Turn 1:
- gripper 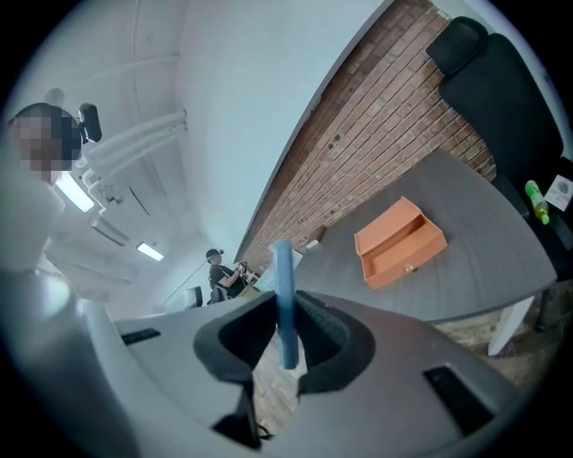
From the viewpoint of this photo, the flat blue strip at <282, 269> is 0.11 m away.
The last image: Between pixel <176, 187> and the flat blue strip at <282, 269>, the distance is 3.05 m.
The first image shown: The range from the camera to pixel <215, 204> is 2.02 m.
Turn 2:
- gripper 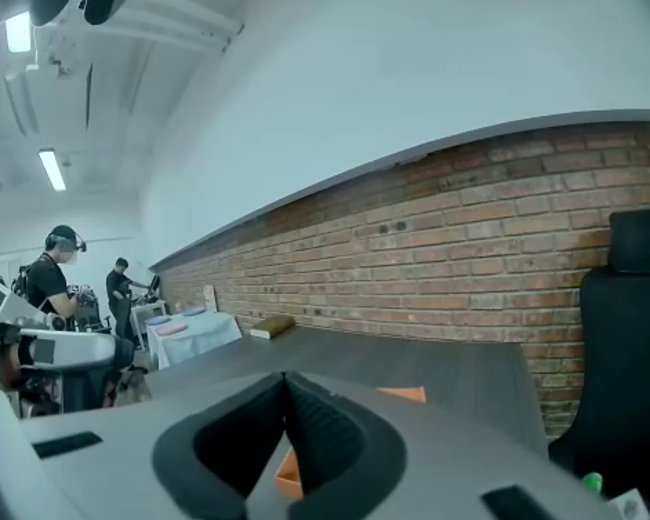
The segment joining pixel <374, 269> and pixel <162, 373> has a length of 1.00 m.
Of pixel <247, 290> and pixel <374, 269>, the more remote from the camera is pixel <247, 290>.
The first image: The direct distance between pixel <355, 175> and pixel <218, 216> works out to 2.19 m.
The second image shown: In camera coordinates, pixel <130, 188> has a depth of 2.83 m.
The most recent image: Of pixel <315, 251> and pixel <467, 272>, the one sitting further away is pixel <315, 251>.
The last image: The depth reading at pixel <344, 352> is 0.75 m.
